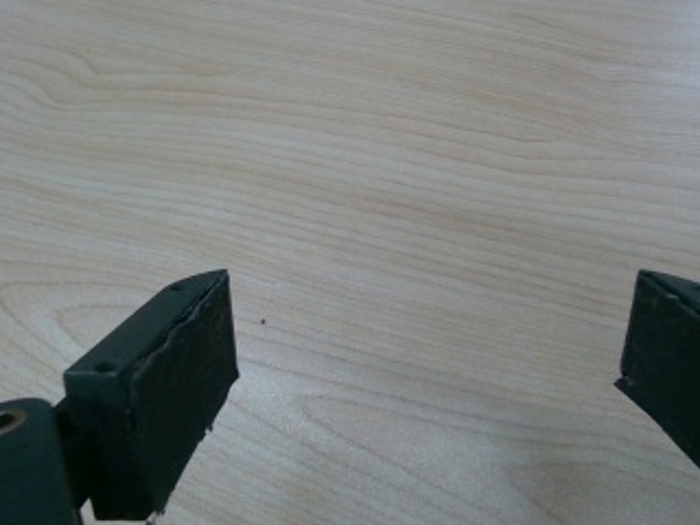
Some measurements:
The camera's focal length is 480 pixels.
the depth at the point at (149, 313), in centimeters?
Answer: 7.9 centimeters
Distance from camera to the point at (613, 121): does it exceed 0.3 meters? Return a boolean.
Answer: false
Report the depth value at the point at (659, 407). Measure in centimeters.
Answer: 8.1 centimeters
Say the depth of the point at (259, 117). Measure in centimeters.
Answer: 21.2 centimeters
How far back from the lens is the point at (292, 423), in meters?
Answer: 0.132 meters
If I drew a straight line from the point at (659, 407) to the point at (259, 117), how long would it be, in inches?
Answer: 7.3 inches
